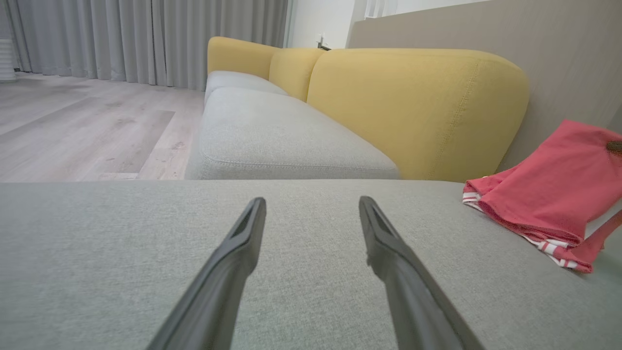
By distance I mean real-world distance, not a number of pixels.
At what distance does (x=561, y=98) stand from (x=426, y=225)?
0.684m

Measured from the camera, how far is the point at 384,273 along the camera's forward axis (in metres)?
0.080

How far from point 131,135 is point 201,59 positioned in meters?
2.113

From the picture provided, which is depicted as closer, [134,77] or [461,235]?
[461,235]

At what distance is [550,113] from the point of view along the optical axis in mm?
633

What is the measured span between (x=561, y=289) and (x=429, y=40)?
3.649ft

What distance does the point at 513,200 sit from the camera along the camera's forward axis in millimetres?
341

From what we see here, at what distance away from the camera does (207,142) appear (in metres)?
0.549

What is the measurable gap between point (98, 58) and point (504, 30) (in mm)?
3733

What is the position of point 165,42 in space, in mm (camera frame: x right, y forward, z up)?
(-1748, 2770, 1723)

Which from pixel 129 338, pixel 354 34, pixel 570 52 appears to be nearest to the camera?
pixel 129 338

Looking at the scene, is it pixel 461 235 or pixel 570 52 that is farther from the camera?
pixel 570 52

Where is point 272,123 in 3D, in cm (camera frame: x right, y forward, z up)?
(-11.2, 69.9, 18.2)

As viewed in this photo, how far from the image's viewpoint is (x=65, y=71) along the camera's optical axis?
8.391ft

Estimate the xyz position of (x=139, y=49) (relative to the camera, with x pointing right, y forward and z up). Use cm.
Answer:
(-203.4, 271.3, 160.6)

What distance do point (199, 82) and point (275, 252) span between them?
138.70 inches

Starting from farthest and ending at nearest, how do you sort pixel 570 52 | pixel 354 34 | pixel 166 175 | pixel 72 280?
pixel 354 34 → pixel 166 175 → pixel 570 52 → pixel 72 280

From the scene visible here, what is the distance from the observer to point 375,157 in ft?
2.158

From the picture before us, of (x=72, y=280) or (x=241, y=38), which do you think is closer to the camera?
(x=72, y=280)

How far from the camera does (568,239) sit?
0.957 feet

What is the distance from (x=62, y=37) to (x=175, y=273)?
12.671ft

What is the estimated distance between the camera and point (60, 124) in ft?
4.334

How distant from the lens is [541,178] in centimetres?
32.5
